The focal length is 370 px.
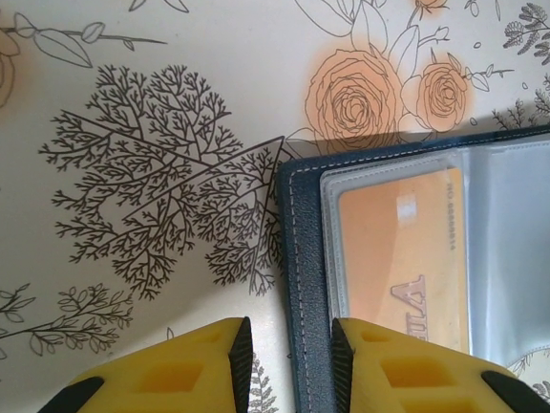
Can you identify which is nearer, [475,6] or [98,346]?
[98,346]

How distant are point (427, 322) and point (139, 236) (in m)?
0.103

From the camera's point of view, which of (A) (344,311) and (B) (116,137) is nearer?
(B) (116,137)

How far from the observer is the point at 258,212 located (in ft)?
0.363

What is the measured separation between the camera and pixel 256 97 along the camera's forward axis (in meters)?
0.106

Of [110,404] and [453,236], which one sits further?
[453,236]

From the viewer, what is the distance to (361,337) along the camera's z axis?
0.077 meters

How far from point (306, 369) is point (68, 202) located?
0.084 metres

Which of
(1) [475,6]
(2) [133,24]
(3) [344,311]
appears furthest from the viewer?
(1) [475,6]

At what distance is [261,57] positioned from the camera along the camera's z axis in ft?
0.345

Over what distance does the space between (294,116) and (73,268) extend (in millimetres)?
72

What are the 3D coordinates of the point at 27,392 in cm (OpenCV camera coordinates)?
(-5.9, 4.4, 9.0)

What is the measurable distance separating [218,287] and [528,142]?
135mm

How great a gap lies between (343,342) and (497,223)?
0.103 m

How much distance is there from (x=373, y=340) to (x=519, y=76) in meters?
0.146

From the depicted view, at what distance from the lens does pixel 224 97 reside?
10.2 centimetres

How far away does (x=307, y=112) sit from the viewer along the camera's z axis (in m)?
0.114

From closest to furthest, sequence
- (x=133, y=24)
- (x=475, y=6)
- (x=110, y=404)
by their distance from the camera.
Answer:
1. (x=110, y=404)
2. (x=133, y=24)
3. (x=475, y=6)

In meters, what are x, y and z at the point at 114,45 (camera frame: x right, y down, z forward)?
(-0.039, -0.039, 0.089)

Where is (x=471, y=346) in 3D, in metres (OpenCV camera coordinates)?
(0.082, 0.058, 0.152)

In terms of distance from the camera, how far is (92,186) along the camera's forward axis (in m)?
0.091

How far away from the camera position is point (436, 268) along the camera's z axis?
0.133m

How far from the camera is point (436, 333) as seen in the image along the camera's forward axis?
0.137 m
